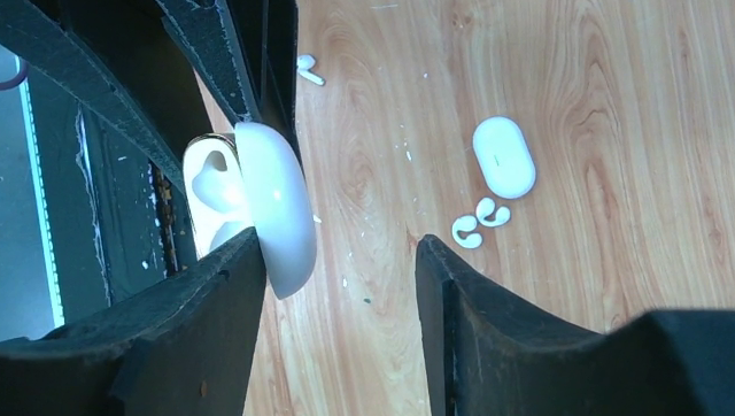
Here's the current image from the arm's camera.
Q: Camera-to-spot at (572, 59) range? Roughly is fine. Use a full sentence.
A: Measured from the camera, the spot at (572, 59) is 16 inches away.
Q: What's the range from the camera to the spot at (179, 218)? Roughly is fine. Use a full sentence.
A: Looking through the camera, the spot at (179, 218) is about 19 inches away.
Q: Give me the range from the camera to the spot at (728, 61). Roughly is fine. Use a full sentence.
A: From the lens, the spot at (728, 61) is about 15 inches away.
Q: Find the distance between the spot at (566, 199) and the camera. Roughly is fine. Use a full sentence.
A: The spot at (566, 199) has a depth from the camera of 16 inches.
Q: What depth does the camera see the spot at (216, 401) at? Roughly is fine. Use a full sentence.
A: The spot at (216, 401) appears at a camera distance of 4 inches.
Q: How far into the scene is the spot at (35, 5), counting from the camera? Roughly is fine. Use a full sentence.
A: The estimated depth of the spot at (35, 5) from the camera is 5 inches.
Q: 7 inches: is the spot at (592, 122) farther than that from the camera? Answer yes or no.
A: yes
